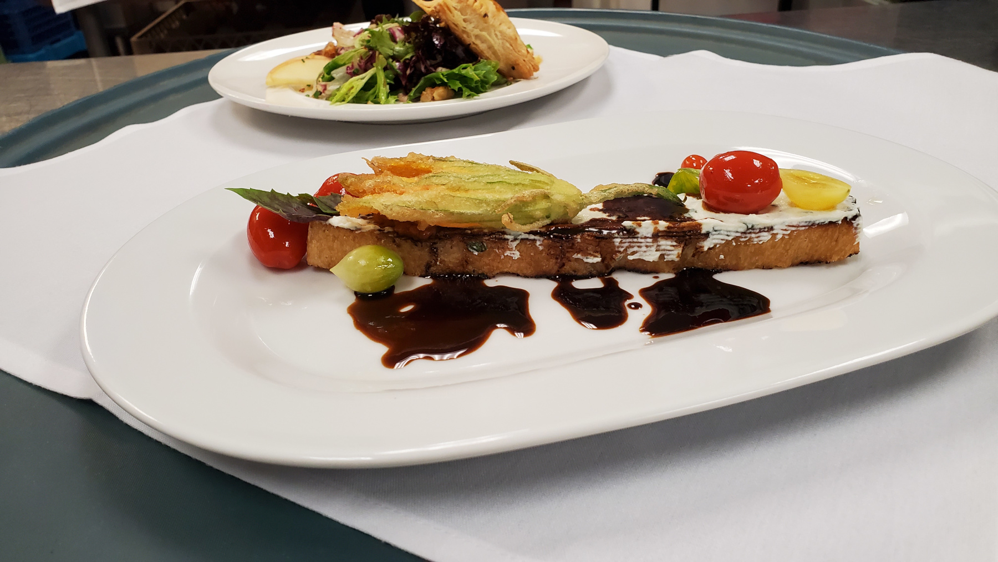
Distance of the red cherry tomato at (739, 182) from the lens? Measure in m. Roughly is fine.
about 0.23 m
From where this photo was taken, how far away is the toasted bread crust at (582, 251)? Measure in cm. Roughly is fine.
about 23 cm
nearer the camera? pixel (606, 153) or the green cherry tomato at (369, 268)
the green cherry tomato at (369, 268)
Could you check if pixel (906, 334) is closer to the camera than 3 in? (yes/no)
no
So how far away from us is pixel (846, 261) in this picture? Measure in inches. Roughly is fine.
about 9 in
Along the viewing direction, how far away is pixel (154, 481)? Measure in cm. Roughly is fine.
about 17 cm
